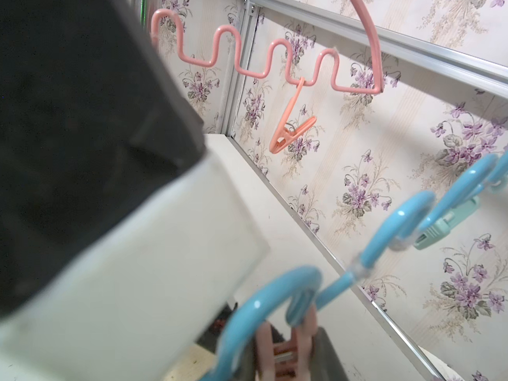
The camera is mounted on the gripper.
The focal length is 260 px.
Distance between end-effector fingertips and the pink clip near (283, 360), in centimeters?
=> About 0.9cm.
